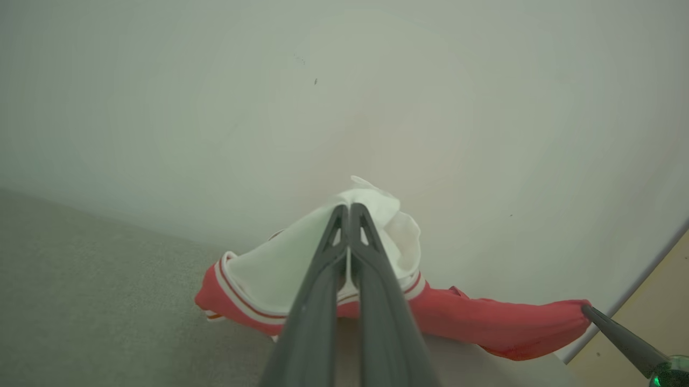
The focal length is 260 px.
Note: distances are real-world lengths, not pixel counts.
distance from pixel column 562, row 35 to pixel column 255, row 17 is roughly 58.9 cm
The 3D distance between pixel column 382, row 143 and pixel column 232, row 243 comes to 35.6 cm.
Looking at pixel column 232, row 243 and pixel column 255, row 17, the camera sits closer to pixel column 255, row 17.
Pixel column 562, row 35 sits 50.1 cm from the camera.
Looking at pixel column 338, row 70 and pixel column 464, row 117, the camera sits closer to pixel column 338, row 70.
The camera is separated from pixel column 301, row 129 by 46.8 cm.
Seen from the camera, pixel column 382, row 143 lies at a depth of 51.5 cm.
